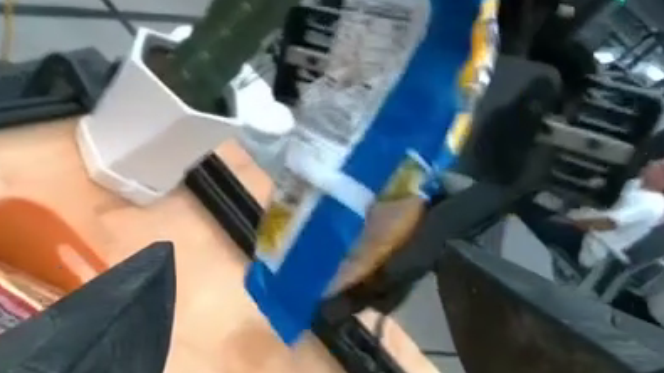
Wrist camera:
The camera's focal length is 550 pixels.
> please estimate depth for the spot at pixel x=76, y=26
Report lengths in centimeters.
The spot at pixel x=76, y=26 sits about 234.3 cm away.
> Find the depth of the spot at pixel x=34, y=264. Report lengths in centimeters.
Estimated at 38.6 cm.
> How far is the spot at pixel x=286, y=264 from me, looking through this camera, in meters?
I'd say 0.152 m.
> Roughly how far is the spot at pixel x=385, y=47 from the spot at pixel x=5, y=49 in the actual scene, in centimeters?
I get 218.3 cm.
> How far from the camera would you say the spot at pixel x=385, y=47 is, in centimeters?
That's 14.3 cm.
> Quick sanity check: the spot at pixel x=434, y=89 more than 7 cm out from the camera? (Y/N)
Y
